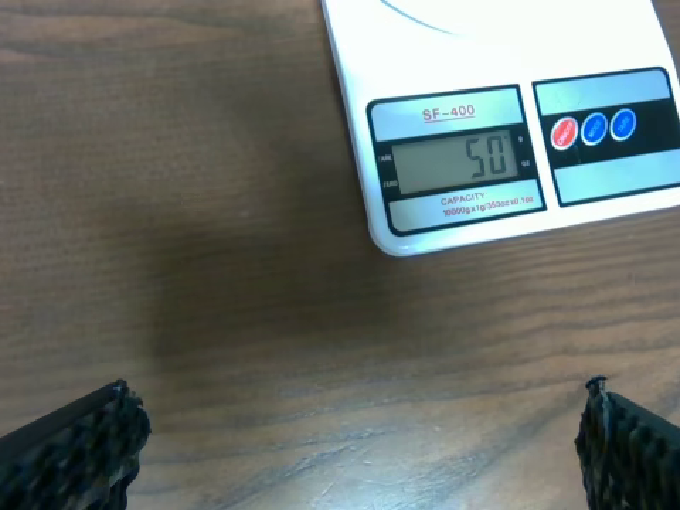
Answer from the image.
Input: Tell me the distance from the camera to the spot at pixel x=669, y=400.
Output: 187mm.
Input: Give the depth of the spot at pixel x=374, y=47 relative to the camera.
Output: 188mm.
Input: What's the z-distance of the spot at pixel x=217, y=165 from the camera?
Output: 195mm.
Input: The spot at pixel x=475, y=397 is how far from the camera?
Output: 182mm.
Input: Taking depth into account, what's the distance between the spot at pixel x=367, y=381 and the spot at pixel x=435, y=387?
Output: 27mm.
